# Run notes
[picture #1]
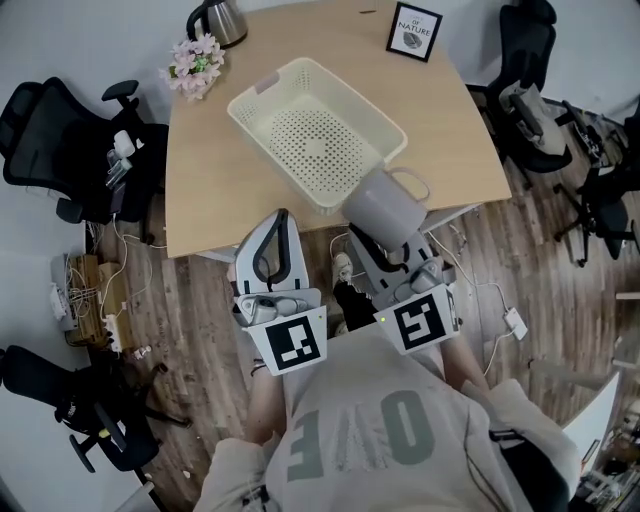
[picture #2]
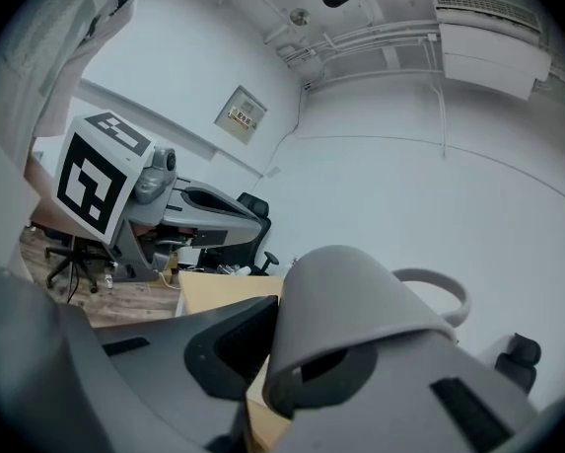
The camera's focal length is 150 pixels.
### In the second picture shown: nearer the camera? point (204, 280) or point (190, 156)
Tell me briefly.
Point (204, 280) sits closer.

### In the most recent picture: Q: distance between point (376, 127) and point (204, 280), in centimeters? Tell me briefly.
They're about 158.8 cm apart.

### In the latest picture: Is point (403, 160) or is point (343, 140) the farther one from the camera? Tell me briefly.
Point (343, 140) is deeper.

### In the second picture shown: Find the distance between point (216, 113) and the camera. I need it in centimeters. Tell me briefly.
The depth is 113.1 cm.

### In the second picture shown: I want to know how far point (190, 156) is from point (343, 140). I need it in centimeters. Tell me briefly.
Just about 143.2 cm.

